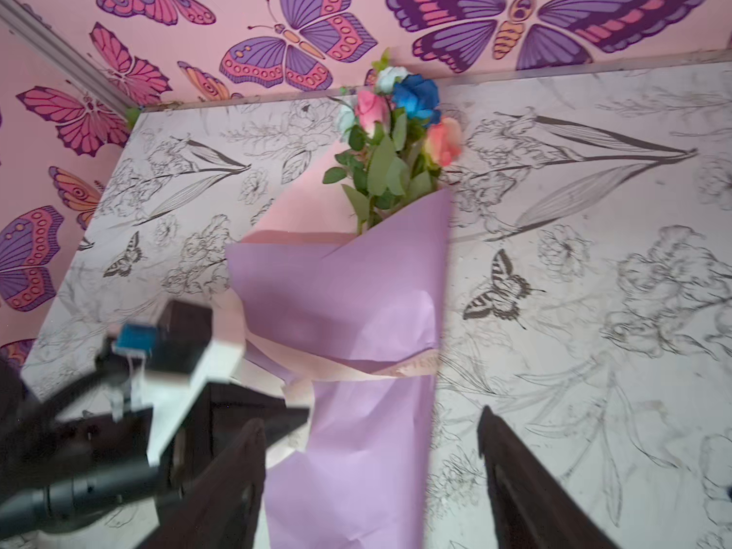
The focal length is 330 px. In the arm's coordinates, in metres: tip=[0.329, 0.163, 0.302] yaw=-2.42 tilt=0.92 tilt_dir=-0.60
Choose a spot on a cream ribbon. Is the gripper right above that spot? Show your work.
Cream ribbon: pixel (311, 368)
Going straight down, the gripper lands at: (452, 413)
Offset right in the image ≈ -0.146 m
Offset up in the image ≈ 0.043 m
Image right, in the arm's axes = (cos(yaw), sin(yaw)) = (cos(-2.42), sin(-2.42)) = (-0.751, -0.661)
Image up, in the arm's axes = (-sin(yaw), cos(yaw)) = (0.661, -0.751)
Move = offset right · image right + offset up · image up = -0.146 · (-0.751, -0.661) + 0.043 · (0.661, -0.751) = (0.138, 0.064) m
Target = tip + move = (0.329, 0.163) + (0.138, 0.064) = (0.467, 0.227) m
Length of the move = √(0.138² + 0.064²) = 0.152 m
Lined up (within 0.02 m)? 0.152 ≥ 0.02, so no
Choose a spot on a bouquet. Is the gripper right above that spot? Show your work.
Bouquet: pixel (405, 141)
Going straight down, the gripper lands at: (452, 413)
Offset right in the image ≈ -0.022 m
Offset up in the image ≈ 0.281 m
Image right, in the arm's axes = (cos(yaw), sin(yaw)) = (cos(-2.42), sin(-2.42)) = (-0.751, -0.661)
Image up, in the arm's axes = (-sin(yaw), cos(yaw)) = (0.661, -0.751)
Move = offset right · image right + offset up · image up = -0.022 · (-0.751, -0.661) + 0.281 · (0.661, -0.751) = (0.202, -0.196) m
Target = tip + move = (0.329, 0.163) + (0.202, -0.196) = (0.531, -0.033) m
Length of the move = √(0.202² + (-0.196)²) = 0.281 m
Lined up (within 0.02 m)? 0.281 ≥ 0.02, so no
